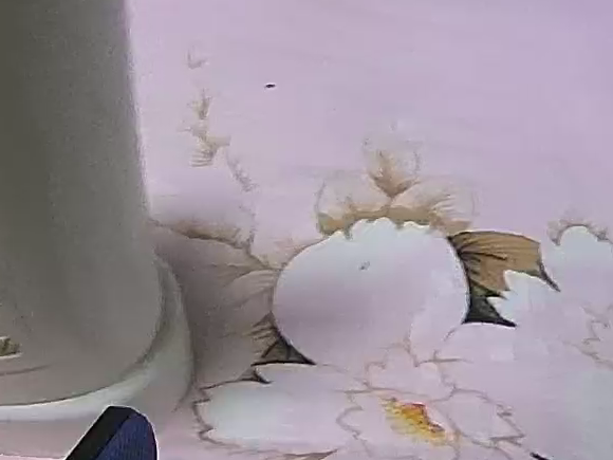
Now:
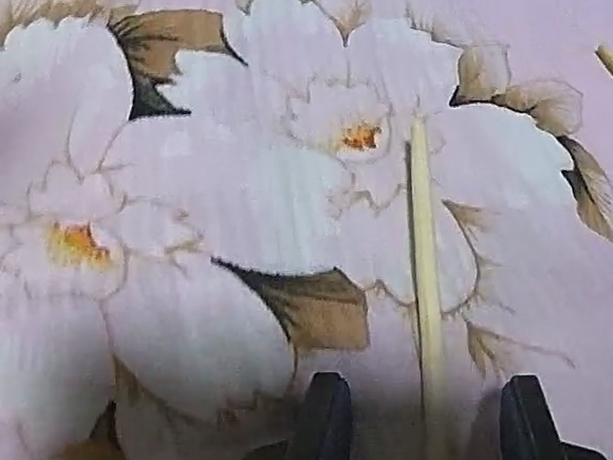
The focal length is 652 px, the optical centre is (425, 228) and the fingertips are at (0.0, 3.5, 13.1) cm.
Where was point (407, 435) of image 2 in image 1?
out of view
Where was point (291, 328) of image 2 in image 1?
out of view
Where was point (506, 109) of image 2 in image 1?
out of view
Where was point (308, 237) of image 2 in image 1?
[606, 441]
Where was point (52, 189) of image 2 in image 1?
[391, 368]
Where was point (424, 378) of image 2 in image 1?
out of view
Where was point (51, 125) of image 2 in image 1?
[394, 314]
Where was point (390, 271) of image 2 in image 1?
out of view
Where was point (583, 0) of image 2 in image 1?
out of view
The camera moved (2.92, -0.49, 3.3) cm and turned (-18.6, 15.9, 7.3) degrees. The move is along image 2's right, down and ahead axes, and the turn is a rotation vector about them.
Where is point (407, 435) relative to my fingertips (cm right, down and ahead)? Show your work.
In image 1: out of view, so can't triangulate
Depth by eye ≈ 12.6 cm
Right of the camera = (x − centre x) × depth / focal length = (407 − 425) × 12.6 / 652 = -0.3 cm
Down from the camera = (y − centre y) × depth / focal length = (435 − 228) × 12.6 / 652 = 4.0 cm
From the fingertips = (right, down, depth) − fingertips = (-0.3, 4.0, 12.6) − (0.0, 3.5, 13.1) = (-0.3, 0.5, -0.5) cm
Would the fingertips close on that exact spot? yes
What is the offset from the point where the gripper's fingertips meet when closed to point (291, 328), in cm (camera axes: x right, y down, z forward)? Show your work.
In image 1: out of view, so can't triangulate
Depth by eye ≈ 12.8 cm
Right of the camera = (x − centre x) × depth / focal length = (291 − 425) × 12.8 / 652 = -2.6 cm
Down from the camera = (y − centre y) × depth / focal length = (328 − 228) × 12.8 / 652 = 2.0 cm
From the fingertips = (right, down, depth) − fingertips = (-2.6, 2.0, 12.8) − (0.0, 3.5, 13.1) = (-2.6, -1.5, -0.3) cm
Would the fingertips close on that exact spot? maybe
